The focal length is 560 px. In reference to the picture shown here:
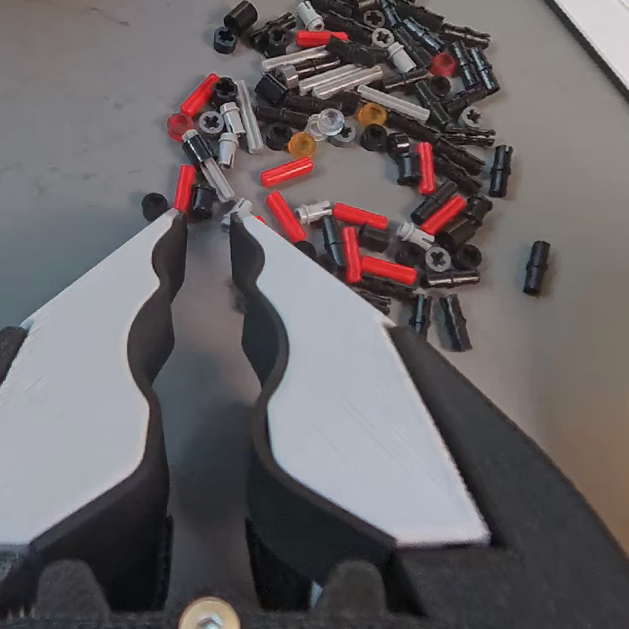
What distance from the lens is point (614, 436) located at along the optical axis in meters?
0.177

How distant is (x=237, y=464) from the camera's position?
0.479 ft

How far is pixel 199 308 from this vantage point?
15.0 centimetres

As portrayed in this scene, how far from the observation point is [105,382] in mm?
80

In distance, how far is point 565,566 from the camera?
0.069 meters
